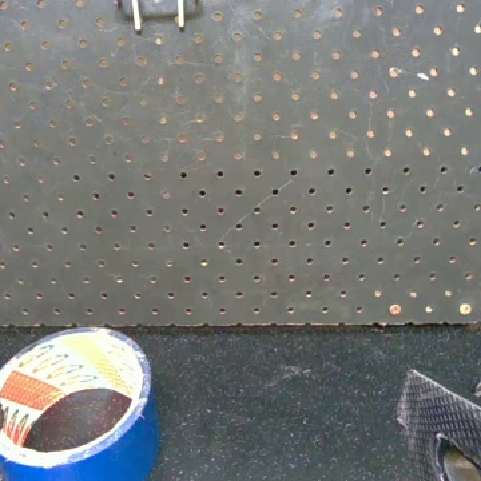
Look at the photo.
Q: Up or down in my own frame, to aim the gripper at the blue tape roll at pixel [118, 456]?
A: It's down.
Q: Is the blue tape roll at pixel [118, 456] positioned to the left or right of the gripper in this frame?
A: Should be left.
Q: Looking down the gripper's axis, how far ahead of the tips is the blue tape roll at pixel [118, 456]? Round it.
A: That'd be 6 cm.
